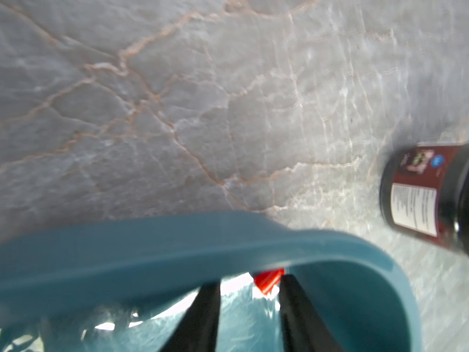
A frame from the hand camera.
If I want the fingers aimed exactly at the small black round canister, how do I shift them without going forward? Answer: Right 11.6 centimeters, then up 2.9 centimeters.
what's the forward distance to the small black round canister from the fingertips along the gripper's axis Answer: 3.2 centimeters.
